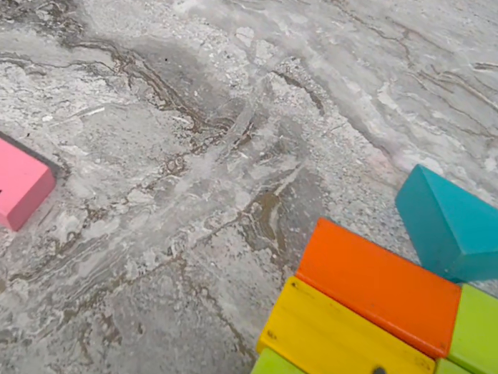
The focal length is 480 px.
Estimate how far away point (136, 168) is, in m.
0.240
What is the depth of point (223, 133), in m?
0.255
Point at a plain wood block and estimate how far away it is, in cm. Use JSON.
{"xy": [388, 288], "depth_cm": 19.2}
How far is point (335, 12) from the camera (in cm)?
31.8
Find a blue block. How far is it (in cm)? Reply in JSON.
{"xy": [474, 243], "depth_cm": 18.9}
